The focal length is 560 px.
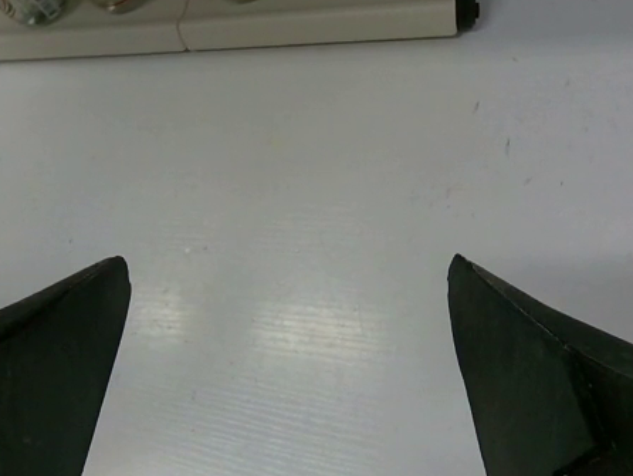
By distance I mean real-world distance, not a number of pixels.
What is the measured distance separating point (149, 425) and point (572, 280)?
0.943ft

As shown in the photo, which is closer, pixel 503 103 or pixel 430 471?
pixel 430 471

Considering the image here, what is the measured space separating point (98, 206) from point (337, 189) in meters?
0.201

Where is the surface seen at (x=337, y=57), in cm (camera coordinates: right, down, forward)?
(1.6, -14.3, 43.5)

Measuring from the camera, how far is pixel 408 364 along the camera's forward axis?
1.141 ft

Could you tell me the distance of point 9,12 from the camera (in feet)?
1.607

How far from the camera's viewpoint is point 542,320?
0.100 m

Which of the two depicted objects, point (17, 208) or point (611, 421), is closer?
point (611, 421)

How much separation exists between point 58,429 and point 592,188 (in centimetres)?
33.4

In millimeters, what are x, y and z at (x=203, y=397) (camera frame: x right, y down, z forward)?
(-76, 106, 377)

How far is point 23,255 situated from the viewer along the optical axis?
1.502 ft

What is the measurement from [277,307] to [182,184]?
0.431ft

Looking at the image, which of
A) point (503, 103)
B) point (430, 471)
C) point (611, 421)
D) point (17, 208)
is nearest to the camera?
point (611, 421)

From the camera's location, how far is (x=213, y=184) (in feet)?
1.407

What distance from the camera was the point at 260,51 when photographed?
18.01 inches

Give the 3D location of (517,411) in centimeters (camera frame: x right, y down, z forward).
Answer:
(3.6, 3.1, 10.2)

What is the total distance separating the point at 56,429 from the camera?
0.361 ft

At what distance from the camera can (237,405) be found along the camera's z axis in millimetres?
369

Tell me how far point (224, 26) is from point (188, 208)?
15.4 centimetres

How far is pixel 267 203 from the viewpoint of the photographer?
0.410 meters

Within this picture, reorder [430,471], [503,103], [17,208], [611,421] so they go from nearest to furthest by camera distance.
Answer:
[611,421], [430,471], [503,103], [17,208]

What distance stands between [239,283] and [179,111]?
0.538 feet

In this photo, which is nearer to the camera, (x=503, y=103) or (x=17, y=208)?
(x=503, y=103)
